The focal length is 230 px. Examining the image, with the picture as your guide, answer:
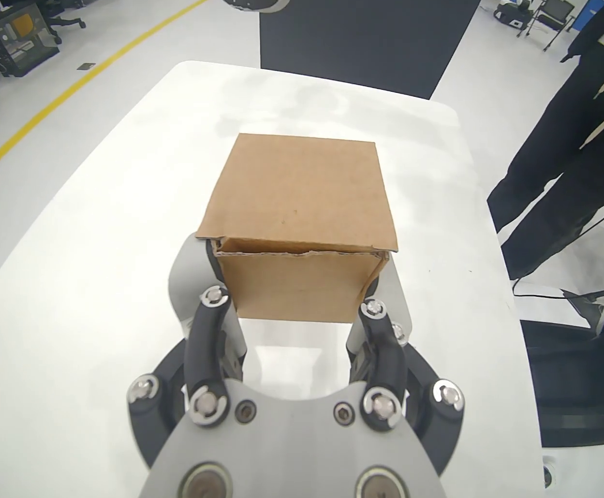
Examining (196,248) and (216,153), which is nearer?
(196,248)

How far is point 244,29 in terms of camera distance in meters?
2.254

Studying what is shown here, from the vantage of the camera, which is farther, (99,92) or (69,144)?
(99,92)

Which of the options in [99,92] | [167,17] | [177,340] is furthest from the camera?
[167,17]

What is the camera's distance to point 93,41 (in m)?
1.892

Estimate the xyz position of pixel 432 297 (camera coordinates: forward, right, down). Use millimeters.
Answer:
(261, 147, 54)

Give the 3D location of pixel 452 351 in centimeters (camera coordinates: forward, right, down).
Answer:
(23.4, 15.4, 10.5)

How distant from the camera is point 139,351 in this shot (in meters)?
0.205

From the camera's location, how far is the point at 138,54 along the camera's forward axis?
1789 mm

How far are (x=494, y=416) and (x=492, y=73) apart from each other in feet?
12.039

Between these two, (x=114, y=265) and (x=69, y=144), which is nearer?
(x=114, y=265)

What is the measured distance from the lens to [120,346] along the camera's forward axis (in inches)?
8.07

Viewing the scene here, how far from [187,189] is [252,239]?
263 mm

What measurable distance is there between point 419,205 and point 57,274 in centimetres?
45.4

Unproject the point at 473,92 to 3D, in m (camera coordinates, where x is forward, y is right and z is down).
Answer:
(2.122, 1.631, -1.486)

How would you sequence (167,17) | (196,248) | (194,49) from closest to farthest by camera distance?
(196,248) → (194,49) → (167,17)

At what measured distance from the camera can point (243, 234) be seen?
0.303 feet

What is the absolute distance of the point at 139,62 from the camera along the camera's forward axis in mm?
1727

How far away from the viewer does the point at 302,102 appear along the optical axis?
42.7cm

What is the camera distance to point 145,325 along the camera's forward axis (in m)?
0.217

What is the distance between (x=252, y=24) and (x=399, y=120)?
2.984 metres

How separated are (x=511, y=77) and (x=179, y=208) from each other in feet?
12.789

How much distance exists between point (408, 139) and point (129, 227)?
0.450 meters
